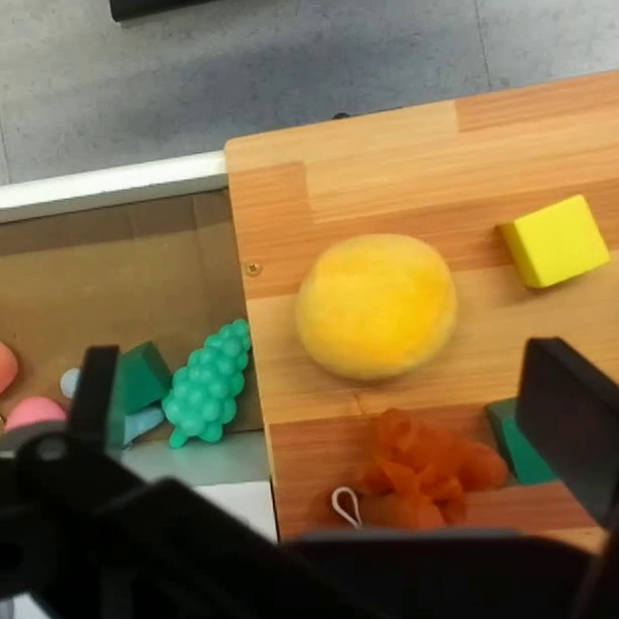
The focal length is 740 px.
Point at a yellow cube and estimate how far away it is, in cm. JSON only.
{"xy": [555, 237], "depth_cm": 29.6}
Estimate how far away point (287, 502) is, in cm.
35.4
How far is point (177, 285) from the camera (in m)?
0.453
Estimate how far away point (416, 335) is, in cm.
28.5
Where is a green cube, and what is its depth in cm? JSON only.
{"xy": [140, 385], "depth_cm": 43.9}
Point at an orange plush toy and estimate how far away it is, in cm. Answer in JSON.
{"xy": [430, 466], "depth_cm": 30.7}
